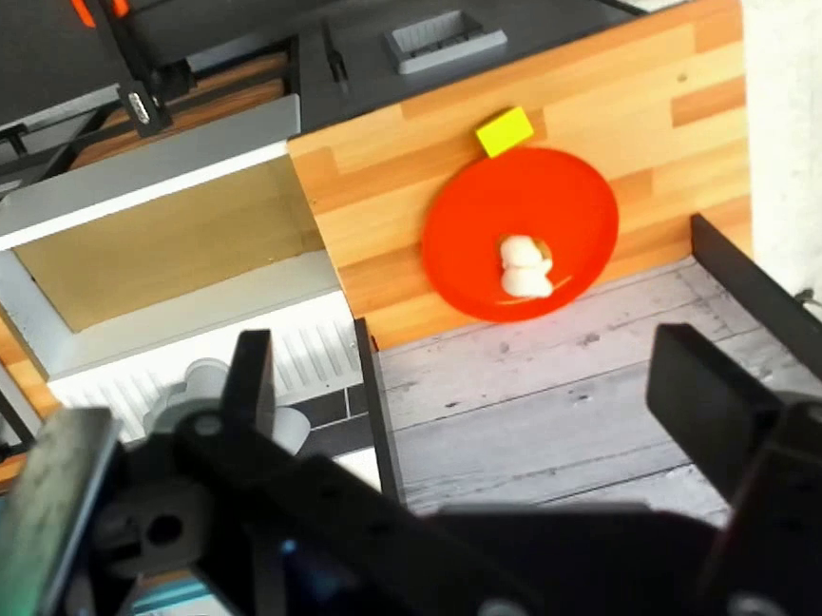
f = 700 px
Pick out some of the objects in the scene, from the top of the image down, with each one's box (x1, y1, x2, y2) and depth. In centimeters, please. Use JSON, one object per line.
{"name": "yellow block", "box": [476, 107, 534, 158], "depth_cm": 58.1}
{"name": "red plate", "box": [422, 147, 619, 322], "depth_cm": 62.1}
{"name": "white mushroom toy", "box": [500, 235, 553, 298], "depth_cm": 62.8}

